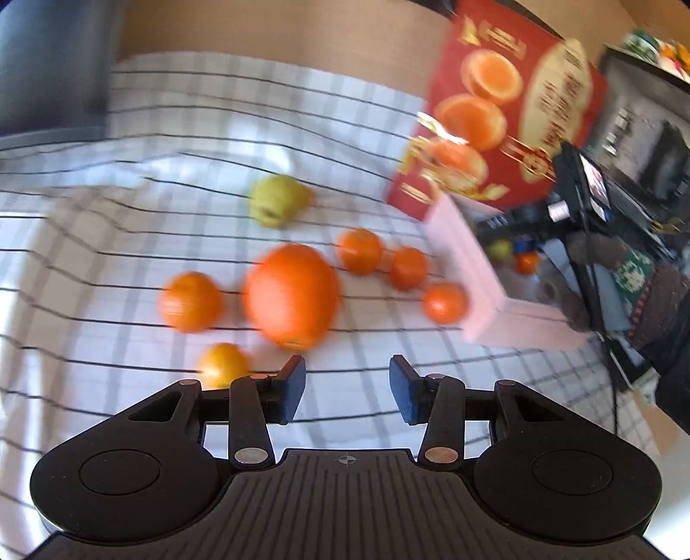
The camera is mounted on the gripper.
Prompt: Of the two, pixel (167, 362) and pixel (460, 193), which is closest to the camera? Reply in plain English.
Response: Pixel (167, 362) is in front.

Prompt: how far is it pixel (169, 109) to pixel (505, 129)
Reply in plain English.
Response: Around 42.9 centimetres, point to point.

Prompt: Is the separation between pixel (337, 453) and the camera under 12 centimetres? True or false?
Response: true

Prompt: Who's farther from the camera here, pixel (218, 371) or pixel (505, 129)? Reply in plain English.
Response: Pixel (505, 129).

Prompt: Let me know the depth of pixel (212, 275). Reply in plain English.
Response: Roughly 27.2 centimetres.

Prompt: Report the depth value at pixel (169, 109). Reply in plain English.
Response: The camera is 30.7 centimetres from pixel (169, 109).

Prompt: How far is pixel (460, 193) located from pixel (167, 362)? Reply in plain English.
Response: Approximately 40.1 centimetres.

